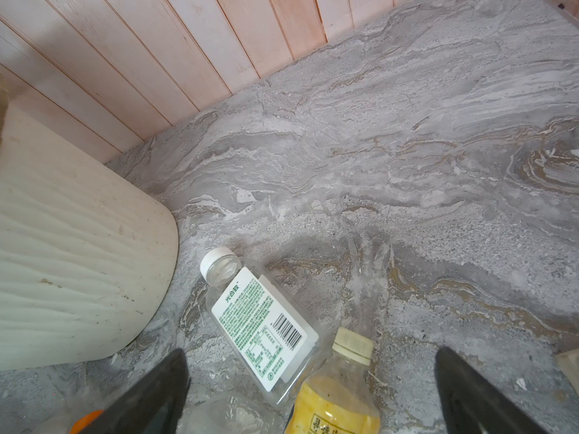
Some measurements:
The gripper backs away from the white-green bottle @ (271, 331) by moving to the right.
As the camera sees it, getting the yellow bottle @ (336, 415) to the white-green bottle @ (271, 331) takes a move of 50 millimetres to the left, 28 millimetres up and 55 millimetres forward.
